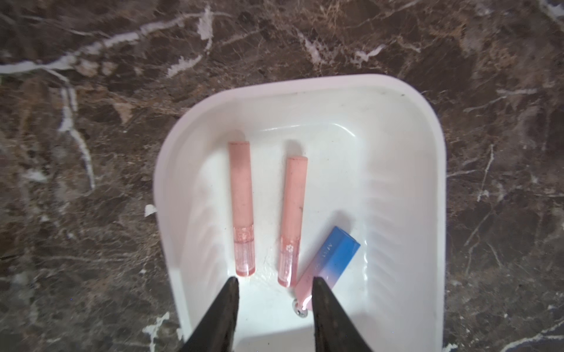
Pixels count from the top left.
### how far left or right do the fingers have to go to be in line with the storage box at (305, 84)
1.5 cm to the right.

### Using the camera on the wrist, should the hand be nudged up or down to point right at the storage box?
Up.

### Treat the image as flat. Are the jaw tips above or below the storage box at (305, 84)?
Below.

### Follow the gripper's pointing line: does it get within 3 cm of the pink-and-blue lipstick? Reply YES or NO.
NO.

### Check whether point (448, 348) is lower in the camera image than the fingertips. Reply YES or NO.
YES.

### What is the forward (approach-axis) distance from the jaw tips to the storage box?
4.7 cm.

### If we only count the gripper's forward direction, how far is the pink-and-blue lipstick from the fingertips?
5.7 cm.

